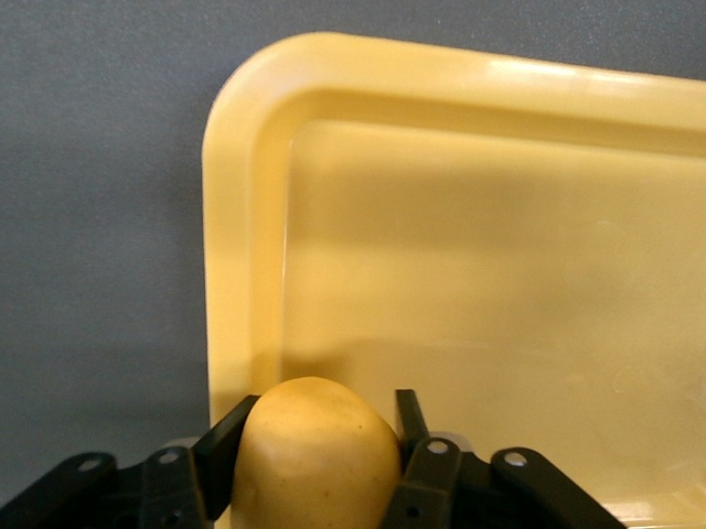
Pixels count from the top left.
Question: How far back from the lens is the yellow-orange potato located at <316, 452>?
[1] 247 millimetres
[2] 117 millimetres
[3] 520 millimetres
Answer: [2]

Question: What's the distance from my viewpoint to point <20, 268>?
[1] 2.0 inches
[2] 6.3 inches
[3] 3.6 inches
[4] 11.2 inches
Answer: [2]

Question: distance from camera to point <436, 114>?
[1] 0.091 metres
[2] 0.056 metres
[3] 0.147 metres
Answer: [3]

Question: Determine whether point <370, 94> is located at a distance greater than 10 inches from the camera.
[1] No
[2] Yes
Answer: [1]

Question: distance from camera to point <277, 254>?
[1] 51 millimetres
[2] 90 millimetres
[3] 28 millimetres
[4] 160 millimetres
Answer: [4]

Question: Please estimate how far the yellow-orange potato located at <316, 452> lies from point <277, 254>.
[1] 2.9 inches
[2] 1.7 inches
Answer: [1]

